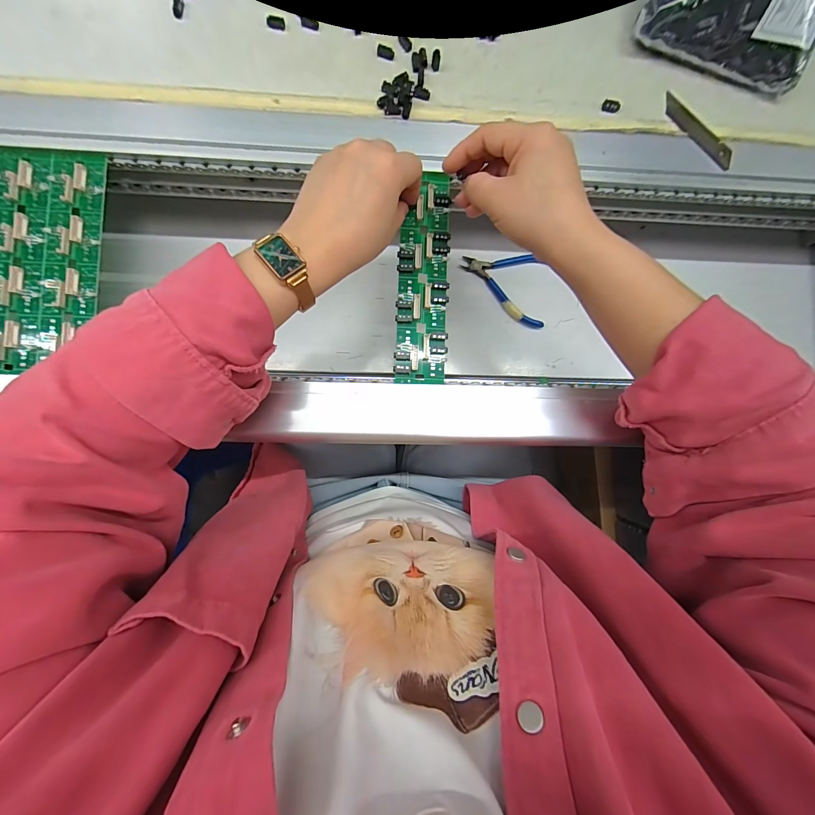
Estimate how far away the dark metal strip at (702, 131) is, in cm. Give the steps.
Endpoints: (665, 100), (730, 163)
Actual size ≈ 8.0 cm
Size in the image = sqrt((730 - 665)^2 + (163 - 100)^2) = 91 px
Focal length ≈ 360 px
Depth = focal length * actual size / size in the image = 360 * 8.0 / 91 = 31.6 cm
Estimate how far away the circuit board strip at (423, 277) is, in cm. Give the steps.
Endpoints: (426, 171), (419, 383)
Actual size ≈ 18.0 cm
Size in the image = sqrt((426 - 419)^2 + (383 - 171)^2) = 212 px
Depth = focal length * actual size / size in the image = 360 * 18.0 / 212 = 30.6 cm
